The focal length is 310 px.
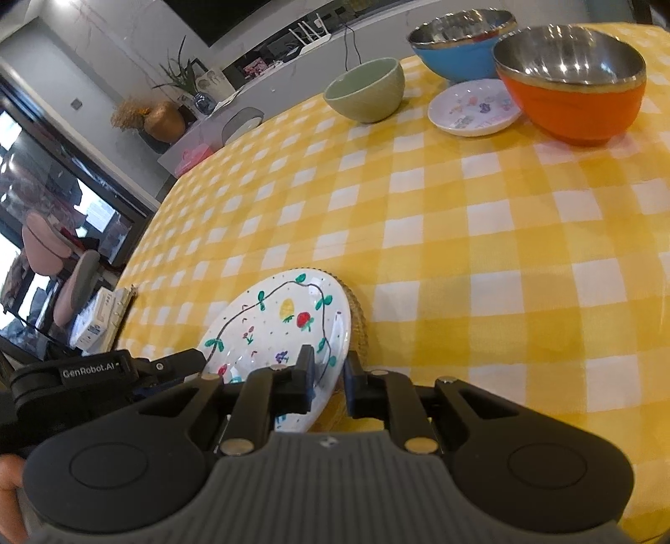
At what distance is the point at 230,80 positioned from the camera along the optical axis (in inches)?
69.61

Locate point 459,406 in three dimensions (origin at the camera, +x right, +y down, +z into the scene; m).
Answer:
(0.033, 0.031, 0.071)

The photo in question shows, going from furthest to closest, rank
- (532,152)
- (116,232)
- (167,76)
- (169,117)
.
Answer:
(116,232)
(169,117)
(167,76)
(532,152)

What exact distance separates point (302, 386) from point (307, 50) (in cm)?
178.2

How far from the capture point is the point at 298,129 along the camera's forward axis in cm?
43.7

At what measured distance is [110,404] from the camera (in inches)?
5.75

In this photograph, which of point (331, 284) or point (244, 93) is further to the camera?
point (244, 93)

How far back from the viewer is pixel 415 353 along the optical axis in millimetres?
169

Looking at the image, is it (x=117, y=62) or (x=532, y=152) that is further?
(x=117, y=62)

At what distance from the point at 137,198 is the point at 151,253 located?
2250 mm

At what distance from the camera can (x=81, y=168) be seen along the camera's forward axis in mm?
1846

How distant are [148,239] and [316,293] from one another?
0.571 m

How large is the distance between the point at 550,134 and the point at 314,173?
243 mm

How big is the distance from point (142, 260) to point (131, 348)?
0.786 ft

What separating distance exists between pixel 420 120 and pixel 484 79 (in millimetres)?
86

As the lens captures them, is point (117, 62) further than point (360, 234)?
Yes

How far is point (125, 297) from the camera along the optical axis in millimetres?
454

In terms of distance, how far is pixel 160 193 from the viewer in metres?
2.404

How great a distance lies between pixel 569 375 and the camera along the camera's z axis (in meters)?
0.114

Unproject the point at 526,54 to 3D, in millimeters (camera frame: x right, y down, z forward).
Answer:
(159, -186, 166)

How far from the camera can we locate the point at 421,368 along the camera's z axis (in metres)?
0.163

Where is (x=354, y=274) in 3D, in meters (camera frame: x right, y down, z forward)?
(0.017, -0.005, 0.224)

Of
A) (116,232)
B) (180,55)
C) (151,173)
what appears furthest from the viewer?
(116,232)
